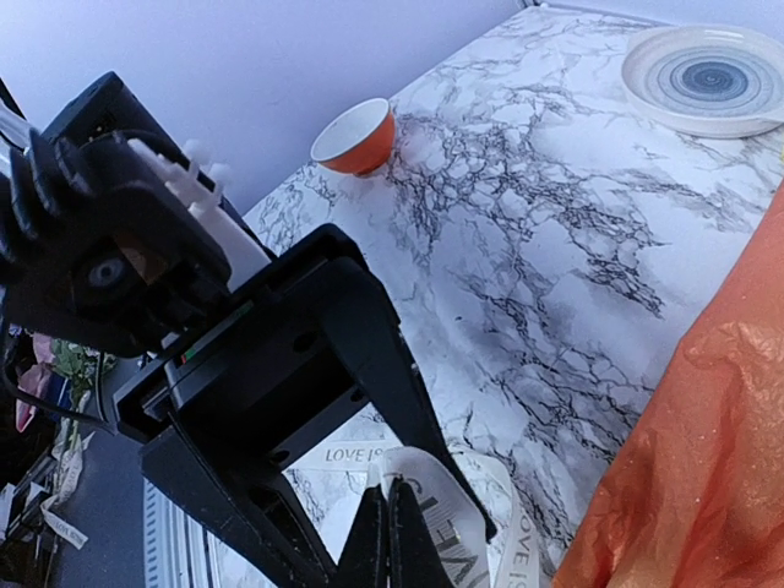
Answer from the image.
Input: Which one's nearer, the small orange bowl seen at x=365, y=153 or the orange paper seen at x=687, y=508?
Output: orange paper
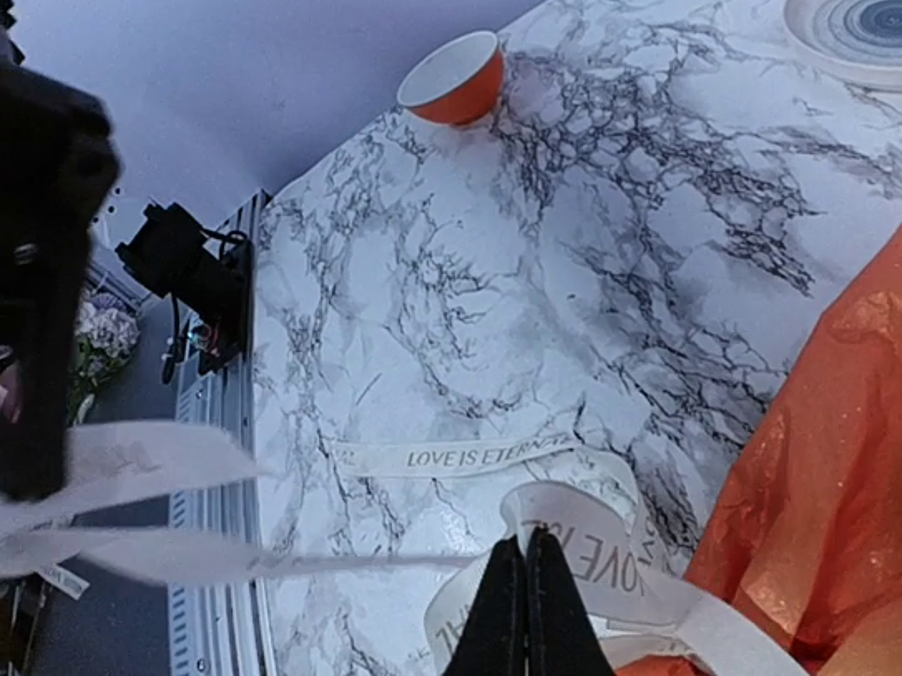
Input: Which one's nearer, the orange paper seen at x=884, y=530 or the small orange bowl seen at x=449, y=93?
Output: orange paper
